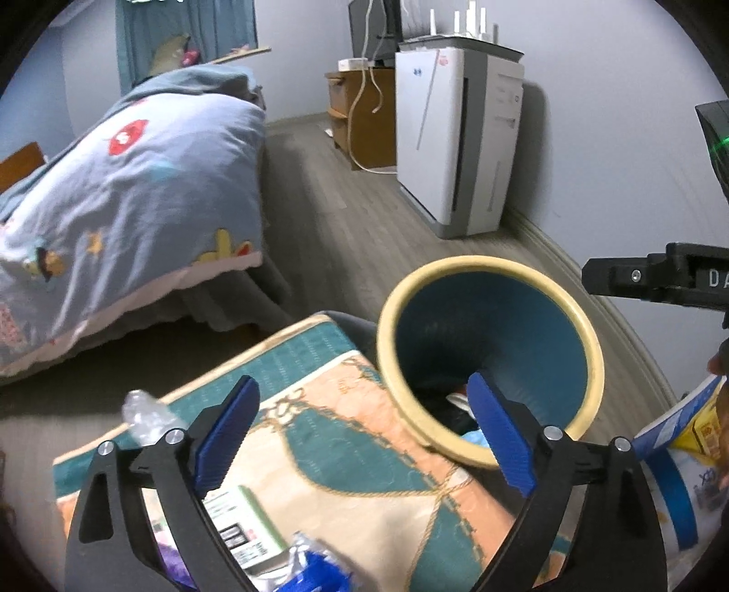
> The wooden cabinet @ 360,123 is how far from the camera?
1062mm
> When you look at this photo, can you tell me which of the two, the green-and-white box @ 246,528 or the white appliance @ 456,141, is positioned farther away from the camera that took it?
The white appliance
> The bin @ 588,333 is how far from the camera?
252mm
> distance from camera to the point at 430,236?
842mm
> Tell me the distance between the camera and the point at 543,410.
321mm
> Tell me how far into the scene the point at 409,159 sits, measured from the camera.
863mm
